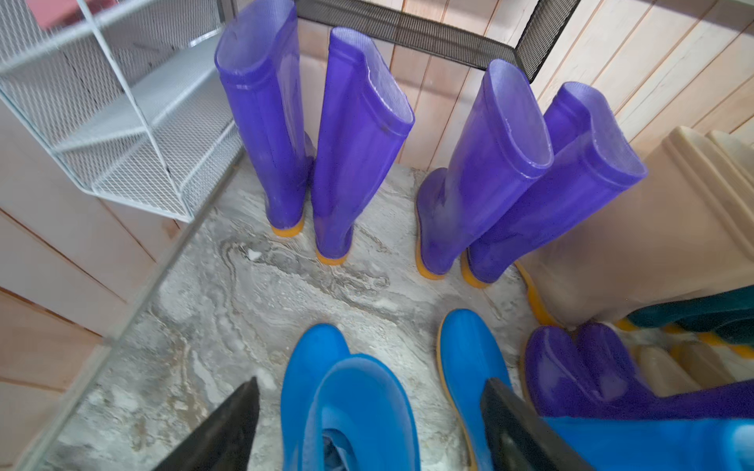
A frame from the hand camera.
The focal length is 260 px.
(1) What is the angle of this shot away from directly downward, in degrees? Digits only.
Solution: 38
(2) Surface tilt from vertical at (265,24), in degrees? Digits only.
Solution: 86
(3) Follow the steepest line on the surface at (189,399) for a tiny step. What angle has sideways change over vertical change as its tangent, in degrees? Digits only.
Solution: 90
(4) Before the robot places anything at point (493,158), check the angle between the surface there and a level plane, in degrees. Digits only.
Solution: 87
